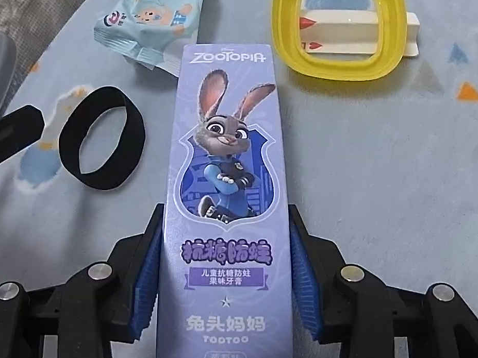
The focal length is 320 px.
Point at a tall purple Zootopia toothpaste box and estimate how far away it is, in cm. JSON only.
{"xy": [224, 301], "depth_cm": 8.7}
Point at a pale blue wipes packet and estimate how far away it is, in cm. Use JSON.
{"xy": [155, 19], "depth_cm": 18.2}
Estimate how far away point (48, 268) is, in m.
0.15
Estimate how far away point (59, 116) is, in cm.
21.1
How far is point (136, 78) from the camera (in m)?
0.21
